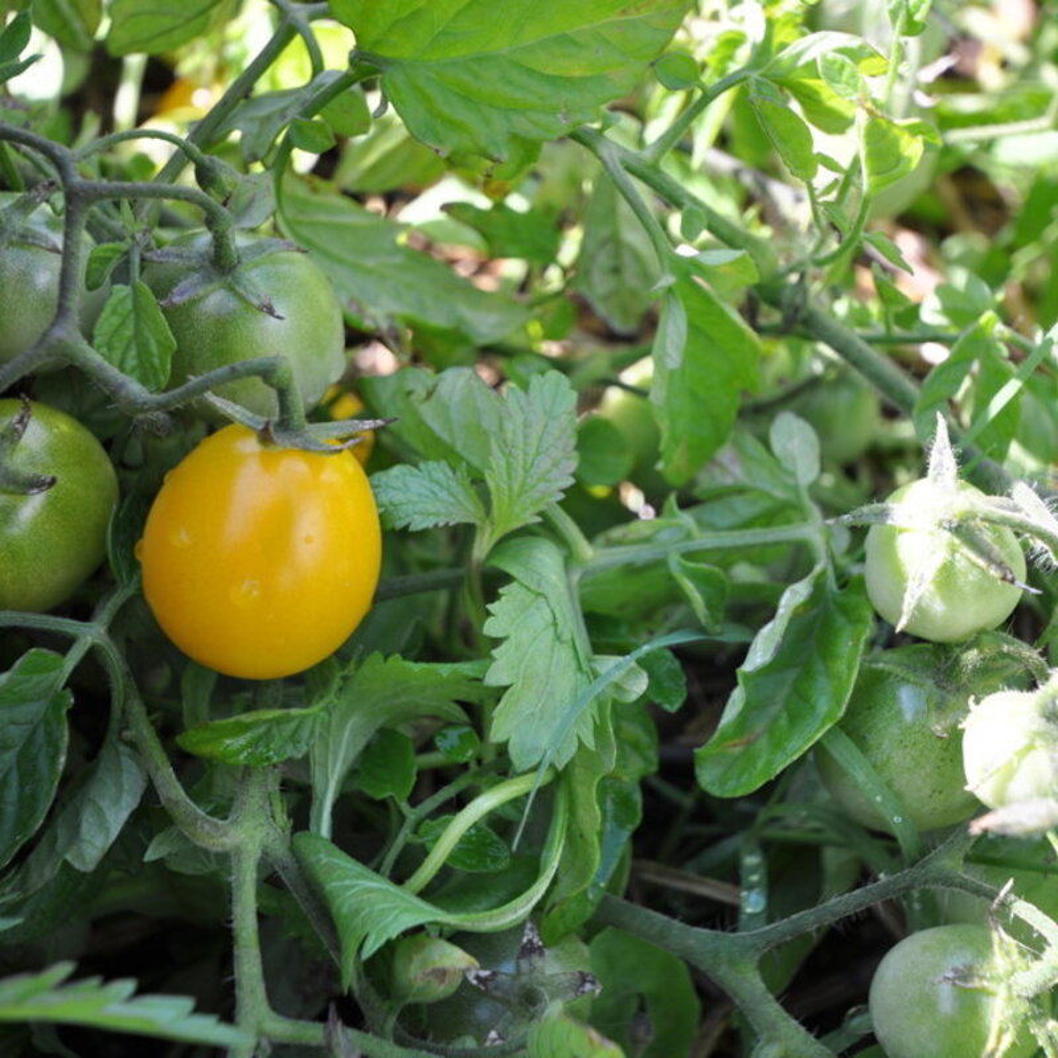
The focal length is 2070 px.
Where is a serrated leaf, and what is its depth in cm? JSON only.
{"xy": [390, 270], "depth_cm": 36.0}
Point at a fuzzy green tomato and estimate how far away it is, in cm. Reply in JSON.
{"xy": [907, 738], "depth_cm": 30.3}
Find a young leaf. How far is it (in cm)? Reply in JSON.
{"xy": [537, 656], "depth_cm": 30.1}
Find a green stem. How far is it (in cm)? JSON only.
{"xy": [698, 544], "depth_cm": 32.7}
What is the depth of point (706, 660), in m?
0.42
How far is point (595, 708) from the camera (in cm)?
30.0
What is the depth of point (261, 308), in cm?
29.2
